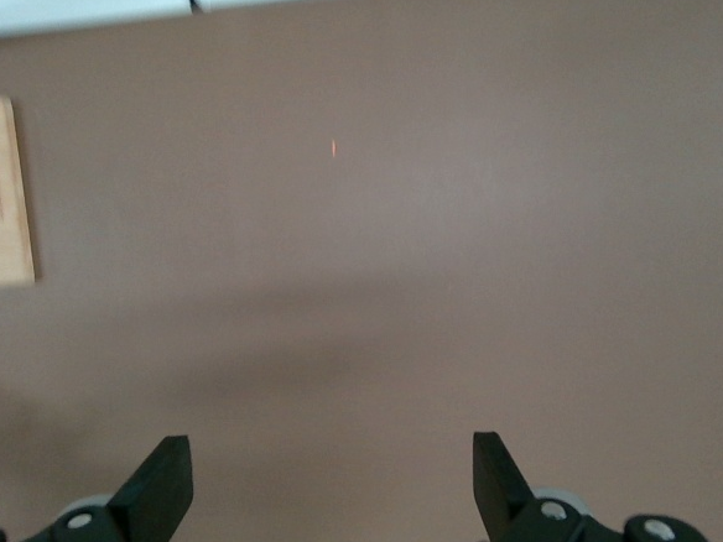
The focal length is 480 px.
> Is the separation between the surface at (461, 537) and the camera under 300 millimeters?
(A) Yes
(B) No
(B) No
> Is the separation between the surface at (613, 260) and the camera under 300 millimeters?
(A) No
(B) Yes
(A) No
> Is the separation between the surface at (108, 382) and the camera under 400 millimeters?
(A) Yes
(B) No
(B) No
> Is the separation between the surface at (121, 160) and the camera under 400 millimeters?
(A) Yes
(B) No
(B) No
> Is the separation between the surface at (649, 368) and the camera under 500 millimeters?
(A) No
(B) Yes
(A) No
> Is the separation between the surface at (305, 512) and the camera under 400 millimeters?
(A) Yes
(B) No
(B) No
